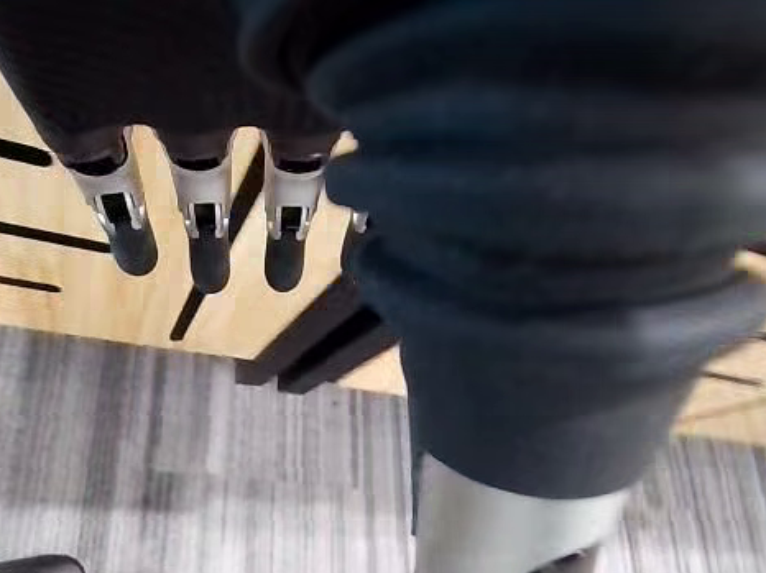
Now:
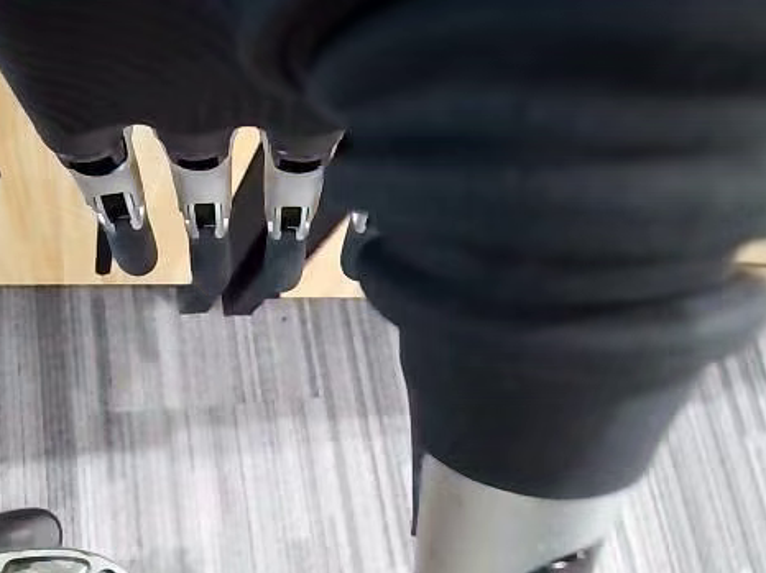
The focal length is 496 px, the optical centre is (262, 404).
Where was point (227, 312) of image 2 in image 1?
[281, 389]
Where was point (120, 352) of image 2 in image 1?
[173, 411]
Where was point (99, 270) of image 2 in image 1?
[173, 336]
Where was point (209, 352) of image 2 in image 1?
[257, 424]
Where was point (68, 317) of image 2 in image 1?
[130, 372]
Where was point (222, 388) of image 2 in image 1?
[264, 462]
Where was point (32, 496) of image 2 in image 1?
[63, 543]
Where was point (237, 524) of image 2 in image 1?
out of view
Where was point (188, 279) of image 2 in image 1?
[252, 355]
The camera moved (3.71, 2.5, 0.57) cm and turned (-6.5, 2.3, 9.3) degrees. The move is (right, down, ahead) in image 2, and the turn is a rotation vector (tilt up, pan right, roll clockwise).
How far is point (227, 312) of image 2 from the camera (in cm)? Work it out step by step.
Same point in image 1: (281, 389)
Lens distortion: small
Without the rotation = (281, 389) rotated by (6.5, -2.3, -9.3) degrees = (254, 331)
Disparity in x = 254 - 227 = 27 px
Pixels from centre = 254 - 262 = -8 px
Depth = (focal length * move right - pixels from centre * move ahead) / disparity = (496 * 3.71 - (-8) * 0.57) / 27 = (1840.16 - (-4.56)) / 27 = 1844.72 / 27 = 68.3 cm
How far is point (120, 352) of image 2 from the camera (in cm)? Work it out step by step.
Same point in image 1: (173, 411)
Lens distortion: small
Without the rotation = (173, 411) rotated by (6.5, -2.3, -9.3) degrees = (150, 371)
Disparity in x = 150 - 120 = 30 px
Pixels from centre = 150 - 262 = -112 px
Depth = (focal length * move right - pixels from centre * move ahead) / disparity = (496 * 3.71 - (-112) * 0.57) / 30 = (1840.16 - (-63.84)) / 30 = 1904 / 30 = 63.5 cm
